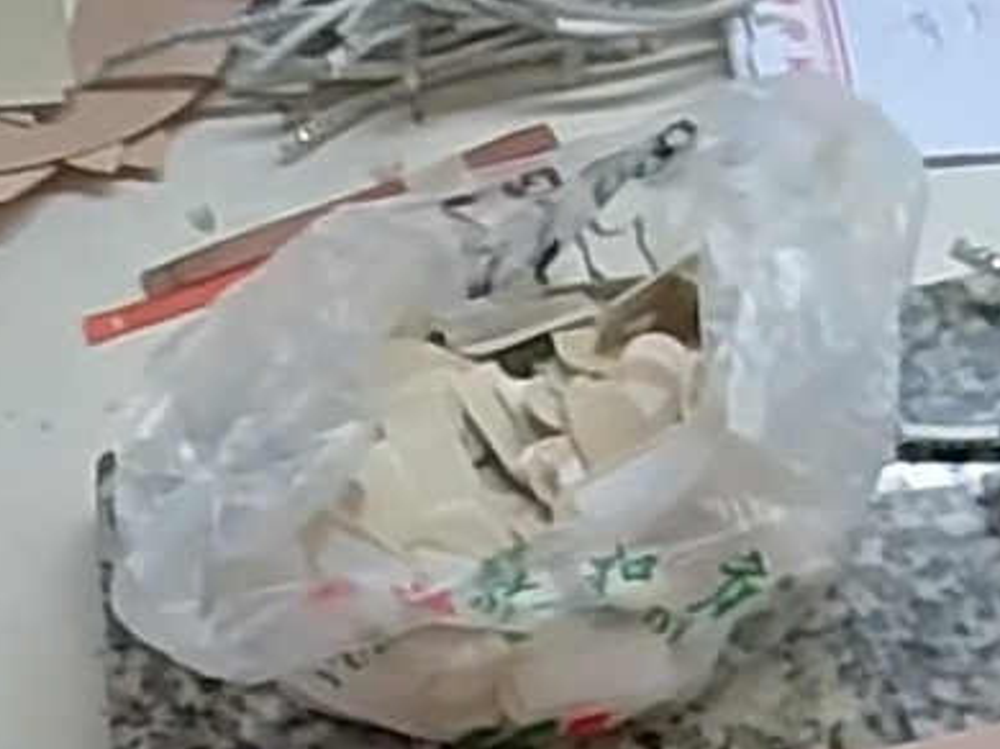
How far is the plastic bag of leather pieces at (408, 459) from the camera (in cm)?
39.1
